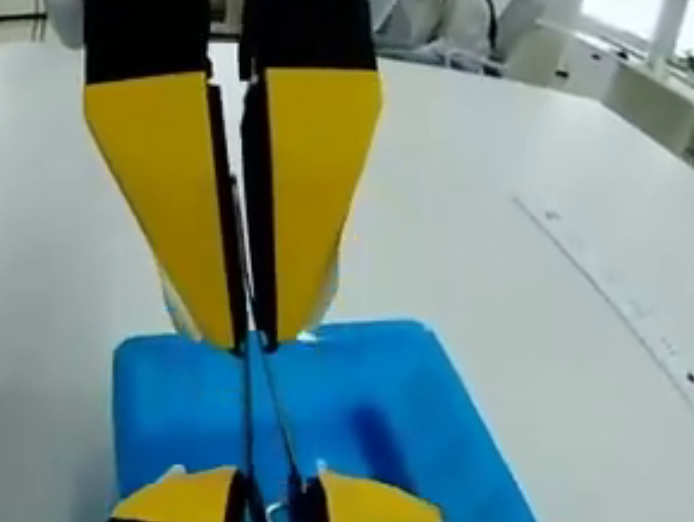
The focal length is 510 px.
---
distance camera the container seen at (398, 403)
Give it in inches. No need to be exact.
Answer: roughly 8 in
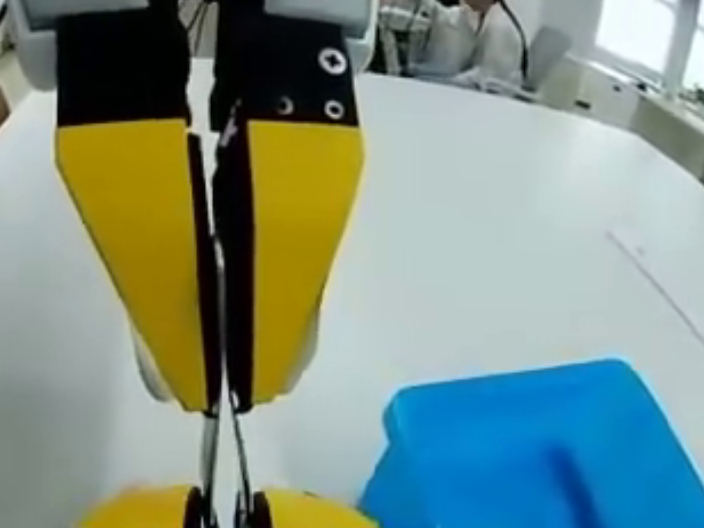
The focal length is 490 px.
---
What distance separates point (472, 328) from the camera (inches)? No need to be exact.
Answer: roughly 10 in
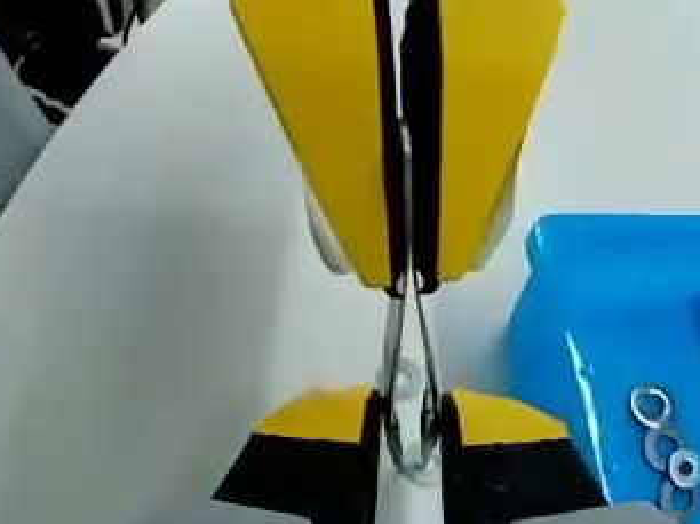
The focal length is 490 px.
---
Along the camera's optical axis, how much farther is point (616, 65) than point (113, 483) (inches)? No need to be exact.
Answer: roughly 8 in
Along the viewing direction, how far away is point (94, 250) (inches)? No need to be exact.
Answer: roughly 8 in
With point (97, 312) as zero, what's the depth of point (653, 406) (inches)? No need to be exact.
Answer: roughly -1 in
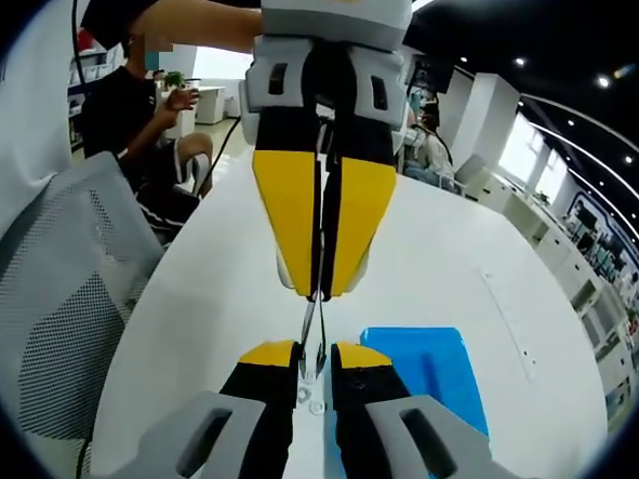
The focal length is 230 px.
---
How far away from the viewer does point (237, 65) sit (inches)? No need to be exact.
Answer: roughly 124 in
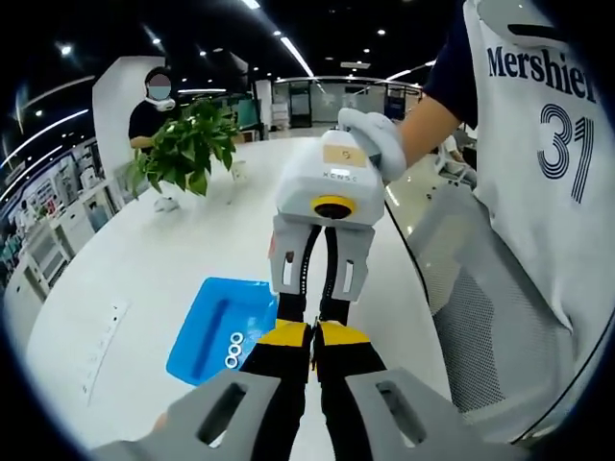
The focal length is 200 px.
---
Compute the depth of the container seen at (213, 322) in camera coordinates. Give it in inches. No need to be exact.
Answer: roughly 11 in
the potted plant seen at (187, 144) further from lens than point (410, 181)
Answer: no
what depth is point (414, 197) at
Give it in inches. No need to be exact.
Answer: roughly 92 in
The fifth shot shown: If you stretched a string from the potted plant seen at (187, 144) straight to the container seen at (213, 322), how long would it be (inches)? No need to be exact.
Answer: roughly 17 in
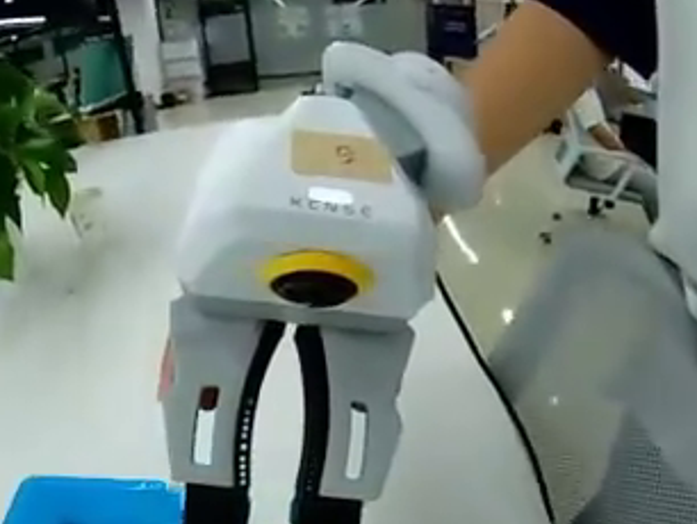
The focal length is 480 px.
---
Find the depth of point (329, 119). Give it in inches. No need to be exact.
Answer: roughly 5 in
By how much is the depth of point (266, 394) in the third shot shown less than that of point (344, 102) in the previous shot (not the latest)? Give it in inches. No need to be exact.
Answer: 206 in
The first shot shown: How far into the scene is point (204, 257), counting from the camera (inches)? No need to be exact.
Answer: roughly 3 in
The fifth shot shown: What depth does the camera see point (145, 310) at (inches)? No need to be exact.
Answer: roughly 11 in
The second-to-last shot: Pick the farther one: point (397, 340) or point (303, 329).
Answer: point (397, 340)
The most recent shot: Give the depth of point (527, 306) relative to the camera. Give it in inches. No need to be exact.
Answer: roughly 16 in
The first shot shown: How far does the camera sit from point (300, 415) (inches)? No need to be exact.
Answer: roughly 8 in
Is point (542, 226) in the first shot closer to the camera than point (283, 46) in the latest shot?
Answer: yes
